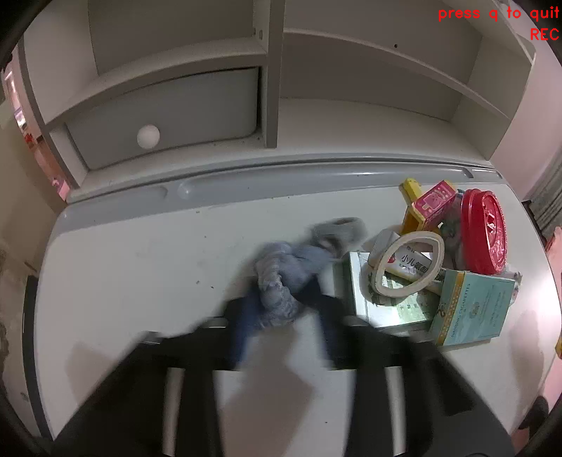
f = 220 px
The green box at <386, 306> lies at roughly 12.1 centimeters from the camera.
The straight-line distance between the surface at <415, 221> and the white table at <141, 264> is 20.8 centimeters.
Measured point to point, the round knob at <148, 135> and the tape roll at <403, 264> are 24.6 centimeters apart.
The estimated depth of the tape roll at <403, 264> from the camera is 13.0 centimeters.
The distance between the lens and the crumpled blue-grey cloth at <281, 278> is 12.1 centimeters.
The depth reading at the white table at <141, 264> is 13.8 centimeters.
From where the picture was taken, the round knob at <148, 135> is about 16.7 centimeters away.
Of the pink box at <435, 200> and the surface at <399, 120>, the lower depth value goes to the pink box at <435, 200>.
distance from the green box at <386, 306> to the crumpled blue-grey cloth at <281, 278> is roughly 7.1 centimeters
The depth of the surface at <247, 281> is 14.0 centimeters.
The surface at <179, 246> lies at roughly 15.0 centimeters from the camera.
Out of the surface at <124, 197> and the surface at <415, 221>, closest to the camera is the surface at <415, 221>.
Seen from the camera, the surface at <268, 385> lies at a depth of 10.3 centimeters.
